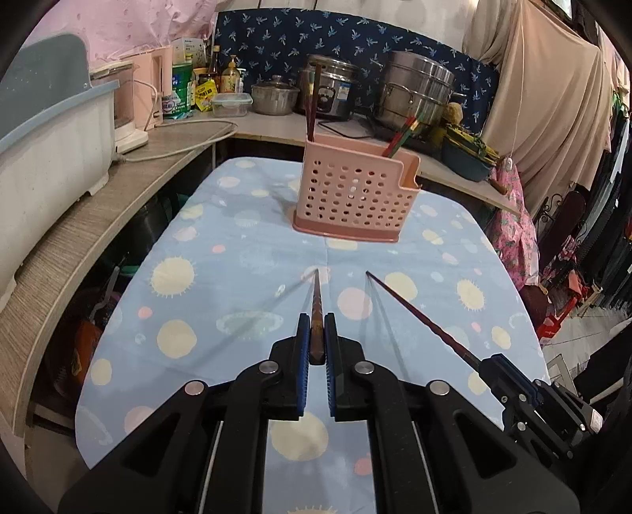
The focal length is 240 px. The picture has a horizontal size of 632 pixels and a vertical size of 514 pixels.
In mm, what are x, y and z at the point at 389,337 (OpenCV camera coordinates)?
(88, 99, 274)

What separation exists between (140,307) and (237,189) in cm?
29.2

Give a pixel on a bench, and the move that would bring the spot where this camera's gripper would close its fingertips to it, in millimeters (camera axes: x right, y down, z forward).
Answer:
(237,277), offset (-101, -8, 168)

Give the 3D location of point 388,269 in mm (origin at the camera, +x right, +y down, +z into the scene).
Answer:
(109, 19, 358)

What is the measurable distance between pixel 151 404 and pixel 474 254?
0.588 m

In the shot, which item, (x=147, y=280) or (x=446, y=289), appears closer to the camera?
(x=147, y=280)

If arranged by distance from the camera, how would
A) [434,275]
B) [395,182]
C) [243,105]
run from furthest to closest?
[243,105], [434,275], [395,182]

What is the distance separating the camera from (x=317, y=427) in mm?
189

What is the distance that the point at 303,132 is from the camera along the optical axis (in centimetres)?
67.7

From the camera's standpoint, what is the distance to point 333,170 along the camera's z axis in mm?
315

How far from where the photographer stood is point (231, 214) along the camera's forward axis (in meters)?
0.387

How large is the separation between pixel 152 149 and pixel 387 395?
0.576 metres

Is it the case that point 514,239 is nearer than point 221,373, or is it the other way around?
point 221,373

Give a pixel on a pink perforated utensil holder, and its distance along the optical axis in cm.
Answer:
[353,194], 34.0 cm

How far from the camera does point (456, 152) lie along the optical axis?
71.1 centimetres

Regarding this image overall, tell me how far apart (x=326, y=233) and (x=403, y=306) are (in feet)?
0.539

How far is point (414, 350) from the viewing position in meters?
0.265

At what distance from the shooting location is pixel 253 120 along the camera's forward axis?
70.5 centimetres

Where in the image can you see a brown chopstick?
(316, 305)

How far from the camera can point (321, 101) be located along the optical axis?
0.777m
